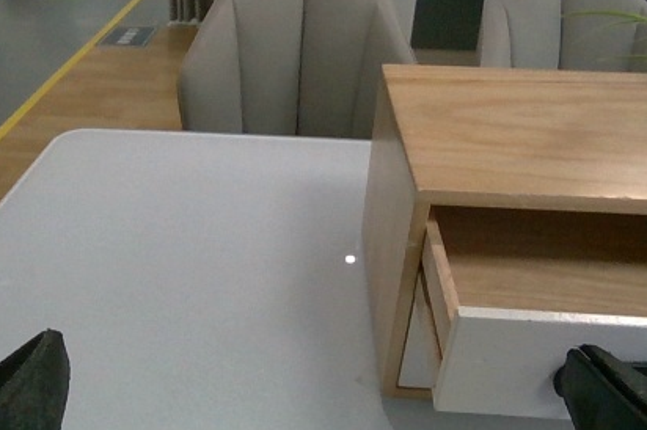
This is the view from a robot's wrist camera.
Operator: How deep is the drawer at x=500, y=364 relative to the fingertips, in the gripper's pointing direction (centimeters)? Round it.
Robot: About 19 cm.
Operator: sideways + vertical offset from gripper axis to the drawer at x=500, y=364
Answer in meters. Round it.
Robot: Right by 0.13 m, down by 0.17 m.
